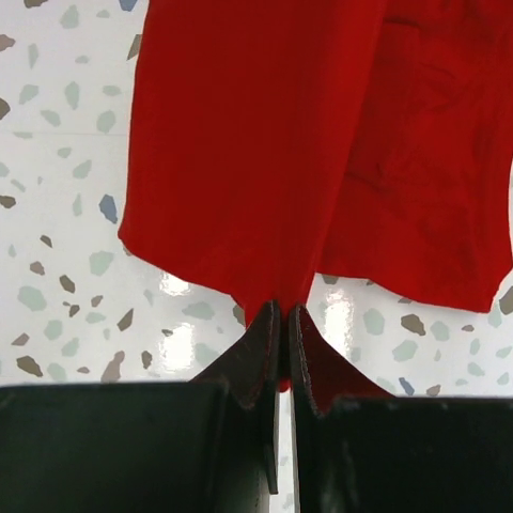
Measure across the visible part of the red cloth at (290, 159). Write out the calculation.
Real size ≈ 23.7 cm
Endpoints: (129, 159), (511, 159)
Size in pixels = 511 - 129 = 382 px
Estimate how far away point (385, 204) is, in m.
0.274
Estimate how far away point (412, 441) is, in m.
0.031
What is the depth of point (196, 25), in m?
0.204
